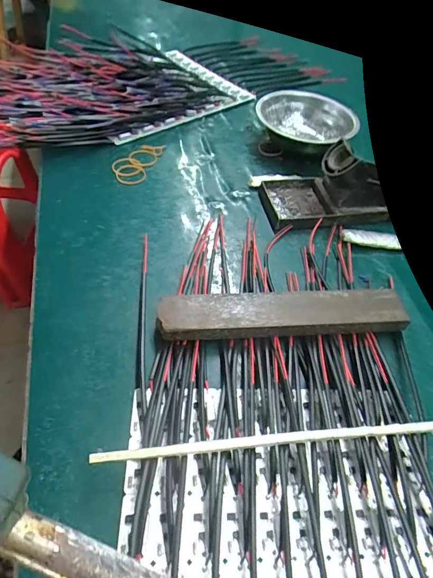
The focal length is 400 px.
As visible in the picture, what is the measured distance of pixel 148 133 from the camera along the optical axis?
50.7 cm

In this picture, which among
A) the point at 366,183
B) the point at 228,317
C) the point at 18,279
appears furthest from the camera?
the point at 18,279

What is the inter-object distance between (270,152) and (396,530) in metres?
0.414

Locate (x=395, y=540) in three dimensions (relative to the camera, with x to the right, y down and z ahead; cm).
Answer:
(10.6, 14.9, 23.5)

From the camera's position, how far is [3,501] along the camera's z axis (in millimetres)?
125

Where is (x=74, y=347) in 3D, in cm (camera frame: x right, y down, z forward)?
(-10.9, 4.5, 30.4)

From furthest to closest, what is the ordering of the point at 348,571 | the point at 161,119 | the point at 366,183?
the point at 161,119, the point at 366,183, the point at 348,571

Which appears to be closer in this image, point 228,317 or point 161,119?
point 228,317

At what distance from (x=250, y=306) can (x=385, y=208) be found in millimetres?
206

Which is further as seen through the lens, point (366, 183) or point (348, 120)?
point (348, 120)

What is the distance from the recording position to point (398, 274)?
379 mm

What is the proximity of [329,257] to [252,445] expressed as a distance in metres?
0.210

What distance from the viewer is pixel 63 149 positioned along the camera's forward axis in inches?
18.14

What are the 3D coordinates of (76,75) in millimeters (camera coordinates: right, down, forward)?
(-180, -274, 508)

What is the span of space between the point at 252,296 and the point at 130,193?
19.3 centimetres

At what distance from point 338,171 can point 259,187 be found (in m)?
0.092

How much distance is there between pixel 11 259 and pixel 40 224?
71.6 cm

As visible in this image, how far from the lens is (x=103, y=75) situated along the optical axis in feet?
1.675

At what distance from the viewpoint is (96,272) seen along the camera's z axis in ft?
1.146

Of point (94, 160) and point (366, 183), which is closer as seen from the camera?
point (366, 183)

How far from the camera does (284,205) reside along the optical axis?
0.430 meters

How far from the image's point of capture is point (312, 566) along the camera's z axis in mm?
223

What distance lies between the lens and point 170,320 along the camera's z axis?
301 mm
